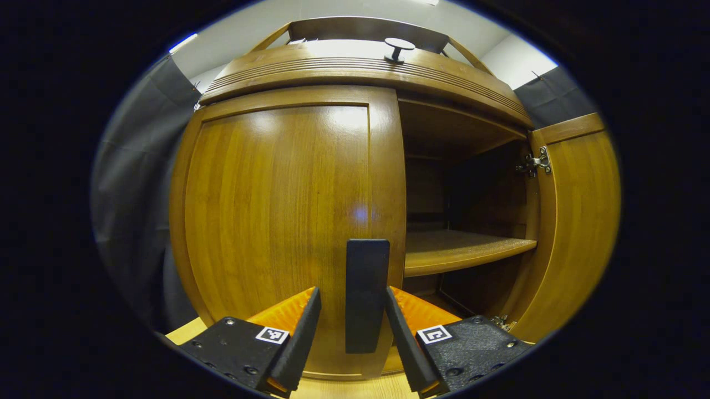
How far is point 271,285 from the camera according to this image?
5.74 inches

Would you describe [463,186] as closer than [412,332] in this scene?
No

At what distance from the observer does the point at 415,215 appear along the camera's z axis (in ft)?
1.66

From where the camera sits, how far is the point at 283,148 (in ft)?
0.51

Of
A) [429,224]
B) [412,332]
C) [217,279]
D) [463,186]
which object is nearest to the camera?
[412,332]

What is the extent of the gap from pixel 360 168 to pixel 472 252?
19.8 centimetres

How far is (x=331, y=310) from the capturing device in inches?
5.86

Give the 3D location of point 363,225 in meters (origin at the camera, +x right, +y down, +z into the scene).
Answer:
(0.008, 0.023, 0.158)

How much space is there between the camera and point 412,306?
97mm

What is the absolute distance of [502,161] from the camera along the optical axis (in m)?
0.27

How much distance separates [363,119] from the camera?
16.3cm

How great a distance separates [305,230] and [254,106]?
0.553ft

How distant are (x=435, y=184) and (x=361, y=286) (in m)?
0.48

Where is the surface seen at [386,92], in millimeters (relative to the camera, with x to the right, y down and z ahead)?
(38, -144, 165)

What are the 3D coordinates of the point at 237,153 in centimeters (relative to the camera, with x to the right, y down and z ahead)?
(-12.1, -5.8, 14.9)

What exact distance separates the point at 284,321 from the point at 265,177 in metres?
0.14

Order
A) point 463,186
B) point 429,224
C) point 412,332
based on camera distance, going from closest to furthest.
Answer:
point 412,332
point 463,186
point 429,224

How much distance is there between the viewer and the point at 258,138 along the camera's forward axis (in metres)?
0.15

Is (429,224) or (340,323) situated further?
(429,224)

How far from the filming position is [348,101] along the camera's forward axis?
0.16 meters

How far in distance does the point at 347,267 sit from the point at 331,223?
50 mm

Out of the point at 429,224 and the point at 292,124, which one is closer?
the point at 292,124

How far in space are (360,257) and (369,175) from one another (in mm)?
83
